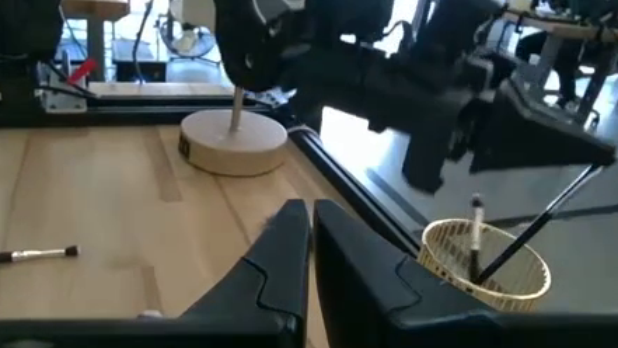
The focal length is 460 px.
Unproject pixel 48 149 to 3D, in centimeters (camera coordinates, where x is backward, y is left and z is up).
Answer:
(-52.5, 31.5, 2.9)

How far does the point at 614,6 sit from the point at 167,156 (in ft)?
11.25

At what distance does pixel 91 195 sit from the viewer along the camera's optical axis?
460mm

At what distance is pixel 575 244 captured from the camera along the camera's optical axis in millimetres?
2212

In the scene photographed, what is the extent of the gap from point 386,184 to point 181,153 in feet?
6.47

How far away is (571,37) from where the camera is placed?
2963 millimetres

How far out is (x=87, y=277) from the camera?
0.36 meters

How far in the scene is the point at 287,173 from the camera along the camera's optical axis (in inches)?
22.67

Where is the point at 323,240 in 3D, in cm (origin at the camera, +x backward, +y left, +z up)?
(-9.2, -0.3, -1.3)

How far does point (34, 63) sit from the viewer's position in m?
0.54

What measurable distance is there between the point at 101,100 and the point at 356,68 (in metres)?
0.44

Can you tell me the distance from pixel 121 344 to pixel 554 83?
387.7 centimetres

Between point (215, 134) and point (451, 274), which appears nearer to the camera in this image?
point (451, 274)

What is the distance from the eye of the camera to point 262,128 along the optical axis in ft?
1.97

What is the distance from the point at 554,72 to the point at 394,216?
129.85 inches

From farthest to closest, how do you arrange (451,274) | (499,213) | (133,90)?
(499,213) > (133,90) > (451,274)

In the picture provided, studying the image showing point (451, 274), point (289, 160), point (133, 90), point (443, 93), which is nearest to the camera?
point (451, 274)

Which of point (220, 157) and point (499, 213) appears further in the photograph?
point (499, 213)

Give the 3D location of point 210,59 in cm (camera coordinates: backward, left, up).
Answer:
(-373.6, 83.1, 96.4)

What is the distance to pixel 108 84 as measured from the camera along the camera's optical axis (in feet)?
2.38

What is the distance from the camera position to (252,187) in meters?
0.53

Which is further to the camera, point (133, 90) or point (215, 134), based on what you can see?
point (133, 90)

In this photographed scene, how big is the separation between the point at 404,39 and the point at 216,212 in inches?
10.27
